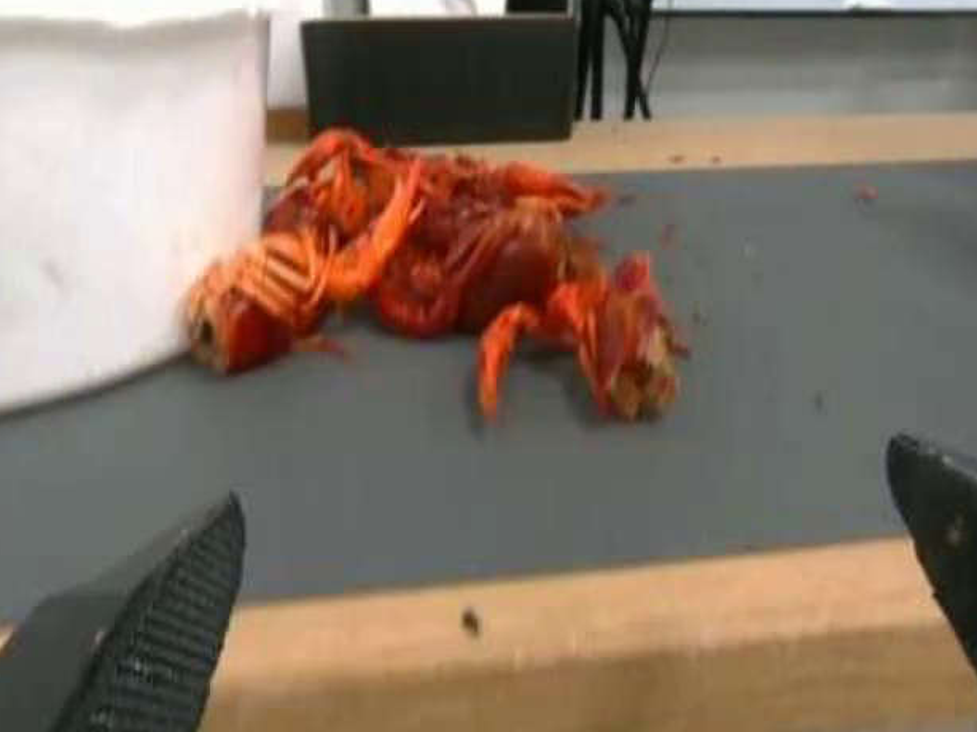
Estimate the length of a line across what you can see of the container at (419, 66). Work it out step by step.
Real span: about 22.6 cm
Edges: (307, 70), (577, 61)
Apparent span = sqrt((577 - 307)^2 + (70 - 61)^2) = 270 px
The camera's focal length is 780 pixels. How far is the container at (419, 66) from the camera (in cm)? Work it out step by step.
Depth = focal length * real span / apparent span = 780 * 22.6 / 270 = 65.3 cm
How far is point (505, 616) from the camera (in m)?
0.164
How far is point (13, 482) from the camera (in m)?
0.208
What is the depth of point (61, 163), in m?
0.218
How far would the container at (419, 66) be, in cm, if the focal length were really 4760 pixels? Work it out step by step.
Depth = focal length * real span / apparent span = 4760 * 22.6 / 270 = 398.4 cm
